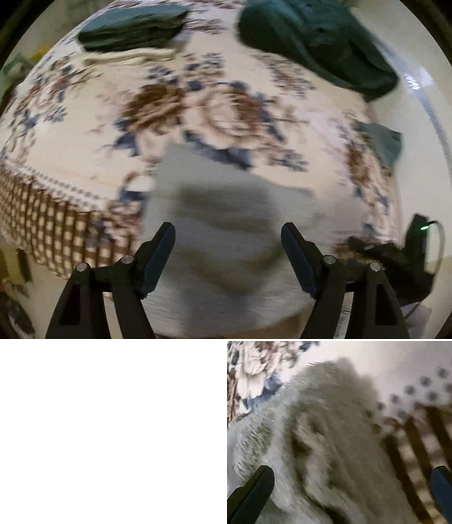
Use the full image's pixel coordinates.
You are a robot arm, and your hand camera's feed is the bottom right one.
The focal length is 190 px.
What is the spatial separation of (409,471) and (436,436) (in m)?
0.051

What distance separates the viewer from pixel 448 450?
0.558 ft

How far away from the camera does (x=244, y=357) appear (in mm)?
391

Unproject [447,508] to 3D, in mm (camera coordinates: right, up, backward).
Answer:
(53, -40, -79)

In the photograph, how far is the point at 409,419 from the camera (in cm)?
19.2

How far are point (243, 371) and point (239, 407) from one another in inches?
3.46

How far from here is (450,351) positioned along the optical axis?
15.4 cm

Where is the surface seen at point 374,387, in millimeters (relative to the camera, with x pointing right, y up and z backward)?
(41, 52, -211)

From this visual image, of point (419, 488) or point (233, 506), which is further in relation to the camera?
point (419, 488)

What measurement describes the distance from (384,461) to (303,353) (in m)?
0.199

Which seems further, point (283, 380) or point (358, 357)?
point (283, 380)

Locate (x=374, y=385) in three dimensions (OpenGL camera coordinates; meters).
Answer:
(0.041, 0.054, -0.211)

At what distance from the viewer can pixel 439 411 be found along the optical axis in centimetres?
17.1

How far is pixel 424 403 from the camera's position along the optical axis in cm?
18.0

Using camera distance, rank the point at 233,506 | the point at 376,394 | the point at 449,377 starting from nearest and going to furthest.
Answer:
the point at 233,506 → the point at 449,377 → the point at 376,394

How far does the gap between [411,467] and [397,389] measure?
0.291 ft

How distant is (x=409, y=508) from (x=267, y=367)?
13.29 inches

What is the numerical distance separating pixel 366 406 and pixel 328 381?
5.4 centimetres

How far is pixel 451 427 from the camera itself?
6.50 inches

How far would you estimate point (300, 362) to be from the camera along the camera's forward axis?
278 millimetres

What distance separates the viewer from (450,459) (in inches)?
6.68

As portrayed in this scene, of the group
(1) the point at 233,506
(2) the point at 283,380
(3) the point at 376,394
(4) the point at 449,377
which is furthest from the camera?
(2) the point at 283,380

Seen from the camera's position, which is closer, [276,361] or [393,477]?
[393,477]
